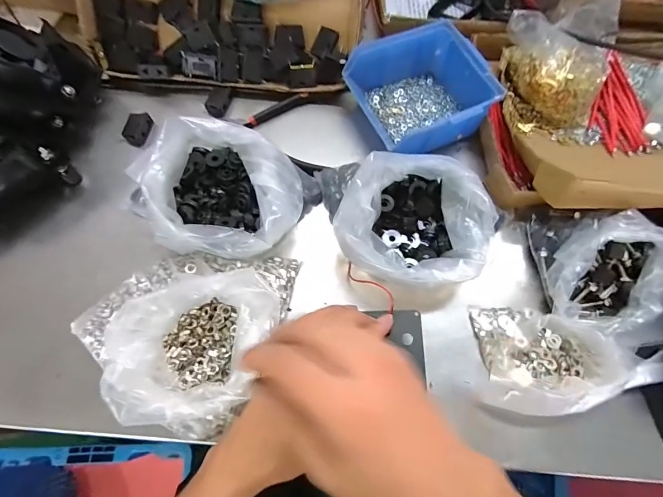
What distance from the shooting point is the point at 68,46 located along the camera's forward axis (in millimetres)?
382

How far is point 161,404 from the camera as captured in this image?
0.871 ft

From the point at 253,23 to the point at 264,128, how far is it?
12.0 cm

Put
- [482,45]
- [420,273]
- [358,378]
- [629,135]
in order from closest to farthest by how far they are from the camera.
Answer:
[358,378] → [420,273] → [629,135] → [482,45]

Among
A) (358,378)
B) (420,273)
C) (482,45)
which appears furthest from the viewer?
(482,45)

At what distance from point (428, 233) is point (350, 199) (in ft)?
0.319

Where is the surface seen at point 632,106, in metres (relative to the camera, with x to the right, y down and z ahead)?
(0.350, -0.165, 0.410)

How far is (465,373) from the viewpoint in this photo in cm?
32.9

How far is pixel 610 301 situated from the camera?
0.339 meters

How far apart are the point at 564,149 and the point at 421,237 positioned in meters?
0.206

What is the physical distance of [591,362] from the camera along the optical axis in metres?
0.326

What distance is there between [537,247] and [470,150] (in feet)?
0.466

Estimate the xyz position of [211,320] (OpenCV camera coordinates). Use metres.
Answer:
(-0.111, 0.067, 0.327)

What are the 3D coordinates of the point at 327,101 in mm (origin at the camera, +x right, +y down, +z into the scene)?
(-5, -180, 434)

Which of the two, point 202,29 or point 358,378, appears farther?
point 202,29

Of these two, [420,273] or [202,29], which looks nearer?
[420,273]

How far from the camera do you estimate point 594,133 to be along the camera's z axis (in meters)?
0.411

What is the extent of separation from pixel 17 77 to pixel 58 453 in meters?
0.746

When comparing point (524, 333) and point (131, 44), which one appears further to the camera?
point (131, 44)

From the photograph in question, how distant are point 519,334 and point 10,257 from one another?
0.517 meters

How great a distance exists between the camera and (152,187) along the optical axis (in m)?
0.308

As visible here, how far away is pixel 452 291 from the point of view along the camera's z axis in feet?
1.184

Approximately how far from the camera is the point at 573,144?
407 millimetres
